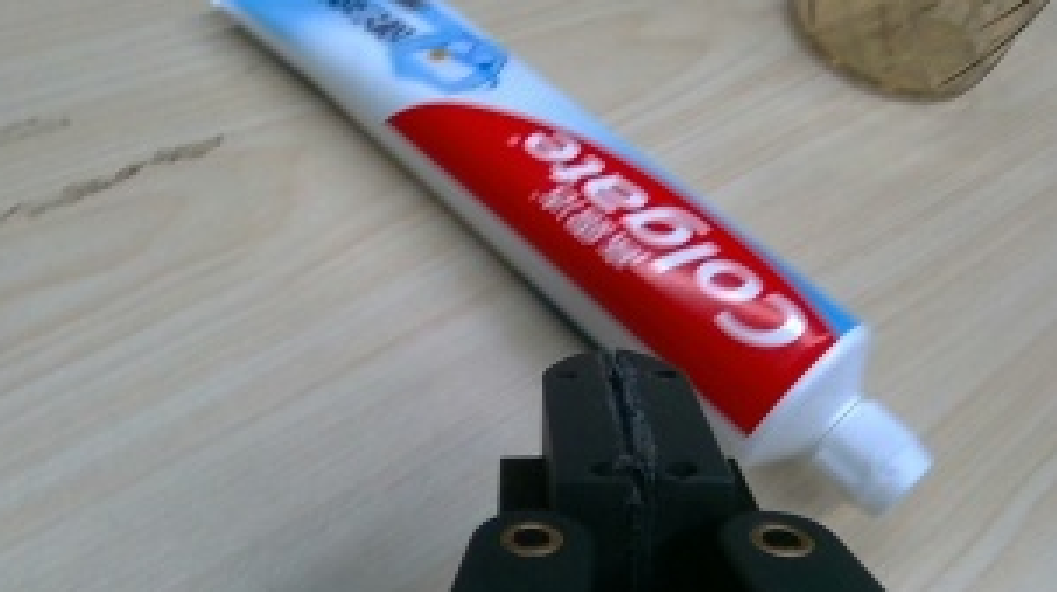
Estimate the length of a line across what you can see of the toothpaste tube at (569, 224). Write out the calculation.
Real size ≈ 3.7 cm
Opposite edges: (526, 277), (633, 147)
Apparent size = sqrt((633 - 526)^2 + (277 - 147)^2) = 168 px
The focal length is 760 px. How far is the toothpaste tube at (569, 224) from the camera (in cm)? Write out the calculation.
Distance = focal length * real size / apparent size = 760 * 3.7 / 168 = 16.7 cm
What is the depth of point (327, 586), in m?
0.139
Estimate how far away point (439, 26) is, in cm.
19.2
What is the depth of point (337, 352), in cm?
16.4
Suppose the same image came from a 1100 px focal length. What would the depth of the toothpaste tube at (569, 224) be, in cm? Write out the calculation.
Distance = focal length * real size / apparent size = 1100 * 3.7 / 168 = 24.2 cm
